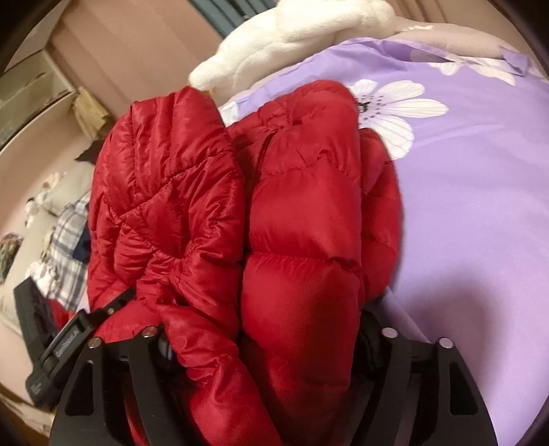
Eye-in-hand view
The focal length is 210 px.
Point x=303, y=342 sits six centimetres from the camera.
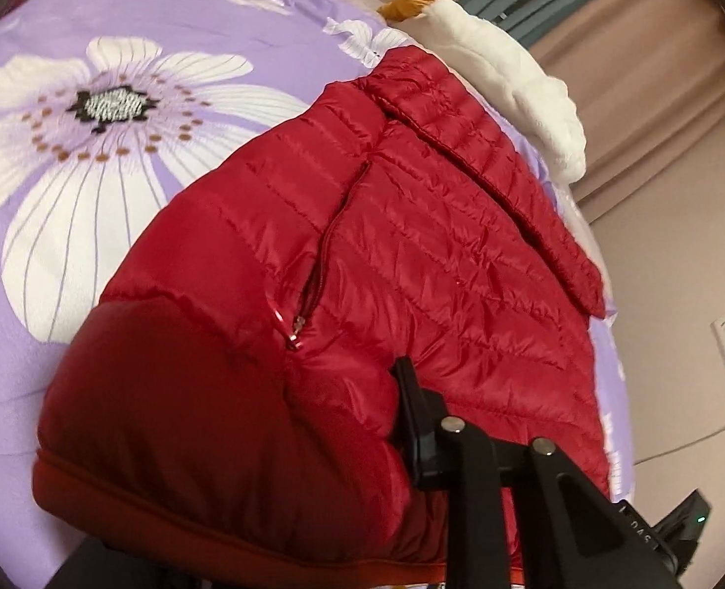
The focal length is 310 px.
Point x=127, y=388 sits five centimetres from the camera.
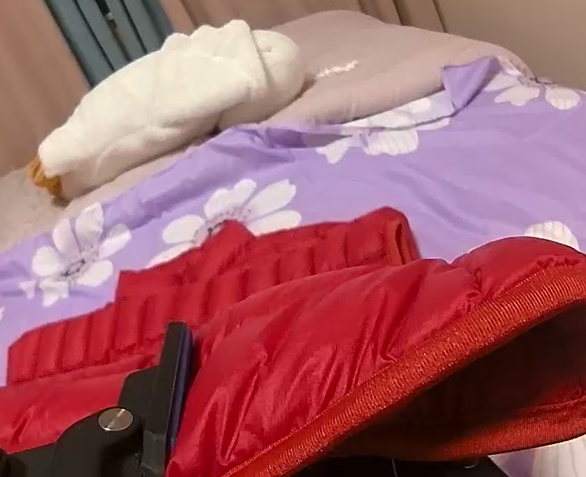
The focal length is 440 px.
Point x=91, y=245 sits seventy-four centimetres from the camera.
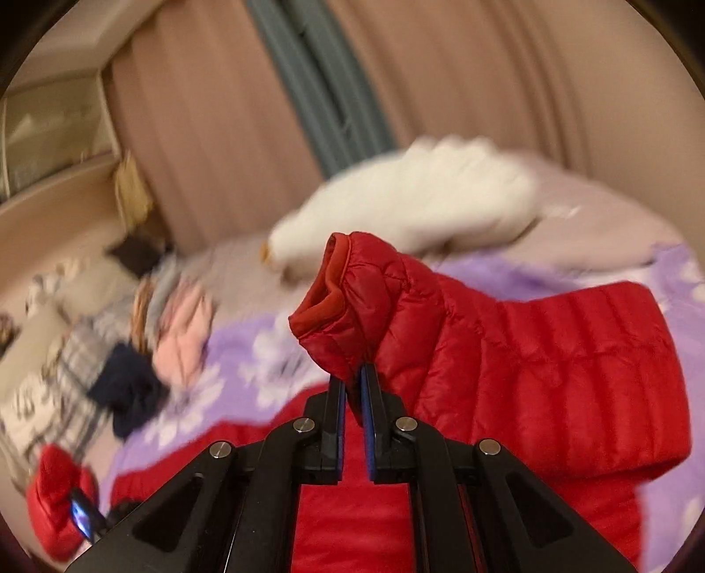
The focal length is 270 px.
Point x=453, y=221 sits forty centimetres from the camera.
